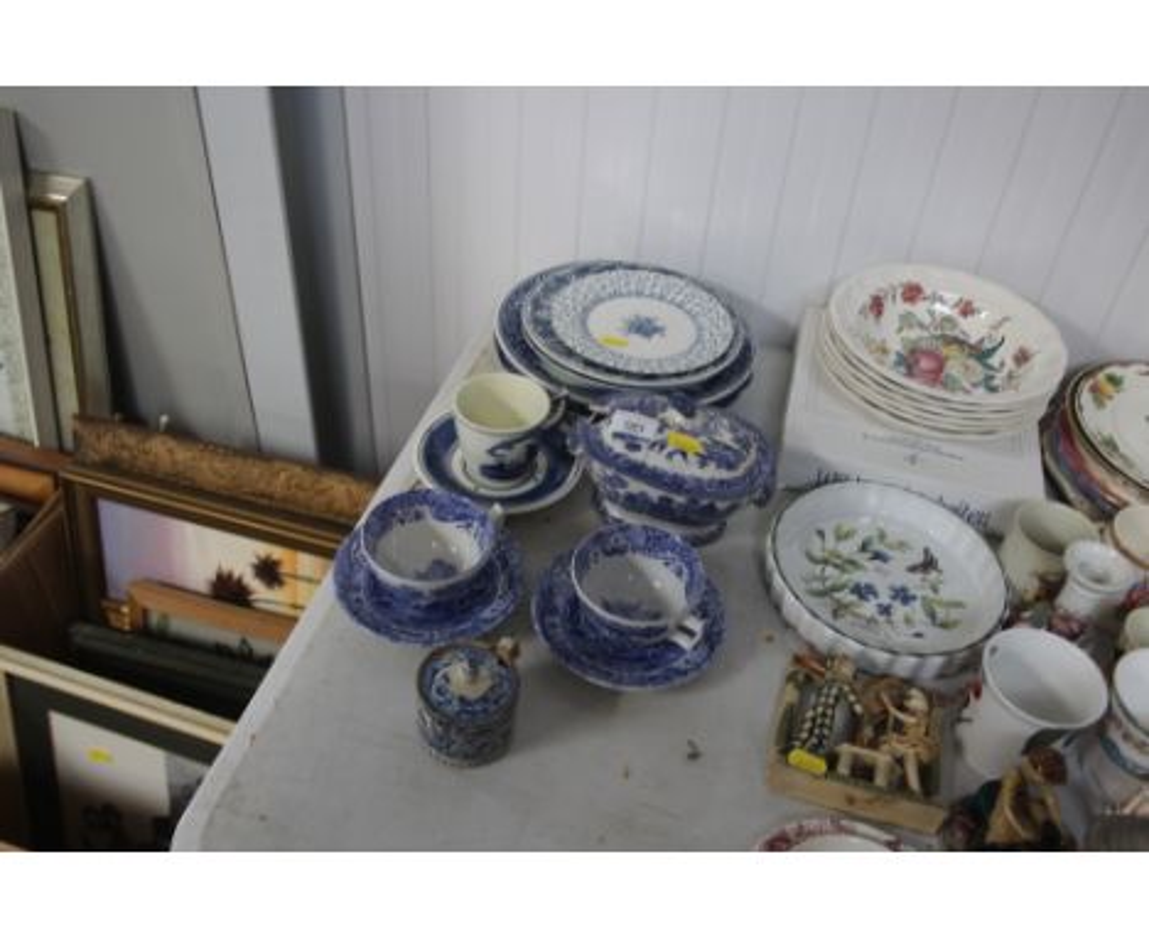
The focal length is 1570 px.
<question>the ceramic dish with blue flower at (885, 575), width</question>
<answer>0.23 meters</answer>
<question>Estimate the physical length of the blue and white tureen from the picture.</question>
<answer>0.19 meters</answer>
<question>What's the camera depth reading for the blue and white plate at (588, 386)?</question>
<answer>1.57 meters</answer>
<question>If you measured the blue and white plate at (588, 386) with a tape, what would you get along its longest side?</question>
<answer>0.25 meters</answer>
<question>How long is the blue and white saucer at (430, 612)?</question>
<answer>0.16 meters</answer>
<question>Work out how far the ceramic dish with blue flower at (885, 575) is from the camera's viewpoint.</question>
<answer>1.48 meters</answer>
